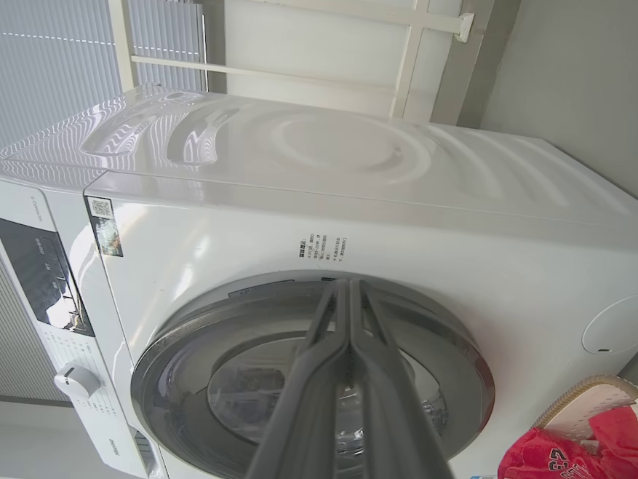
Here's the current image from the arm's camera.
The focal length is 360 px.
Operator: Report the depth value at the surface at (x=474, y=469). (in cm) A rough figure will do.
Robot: Close to 59 centimeters.
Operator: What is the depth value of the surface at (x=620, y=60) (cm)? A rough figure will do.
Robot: Depth: 57 centimeters.
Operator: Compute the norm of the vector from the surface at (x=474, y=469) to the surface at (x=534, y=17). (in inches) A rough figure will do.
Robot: Roughly 39 inches in a straight line.
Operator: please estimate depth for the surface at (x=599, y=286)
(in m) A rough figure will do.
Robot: About 0.40 meters.
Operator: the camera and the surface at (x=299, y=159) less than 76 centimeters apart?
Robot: Yes.
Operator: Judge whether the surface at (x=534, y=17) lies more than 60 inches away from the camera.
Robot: No.
